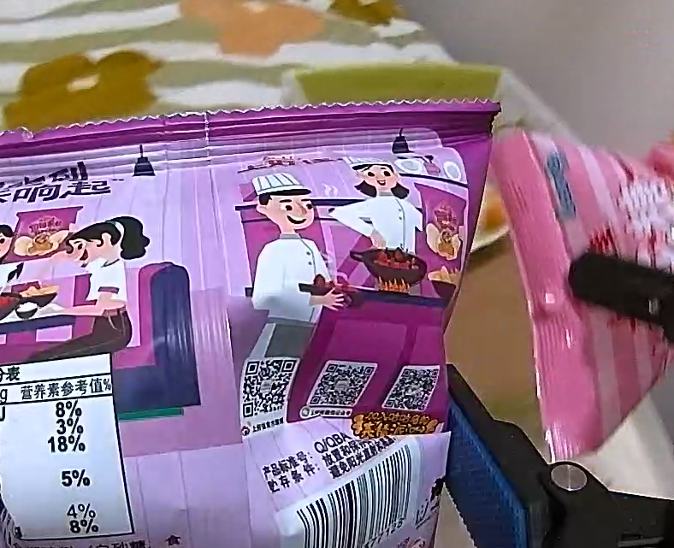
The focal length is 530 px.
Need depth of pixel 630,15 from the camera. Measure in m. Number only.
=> 0.827
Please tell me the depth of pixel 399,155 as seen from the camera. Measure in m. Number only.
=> 0.103
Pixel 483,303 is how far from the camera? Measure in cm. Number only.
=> 50.0
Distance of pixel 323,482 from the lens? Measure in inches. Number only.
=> 3.5
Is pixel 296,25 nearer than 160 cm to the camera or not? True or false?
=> True
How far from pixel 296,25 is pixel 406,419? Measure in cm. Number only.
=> 110.0
